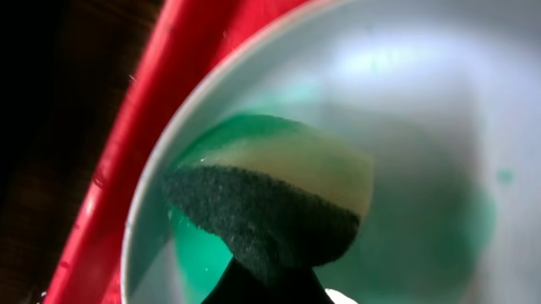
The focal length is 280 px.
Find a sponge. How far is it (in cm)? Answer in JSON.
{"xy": [267, 181], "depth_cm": 6.9}
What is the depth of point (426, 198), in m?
0.095
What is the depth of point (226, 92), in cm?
8.1
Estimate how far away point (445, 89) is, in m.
0.085
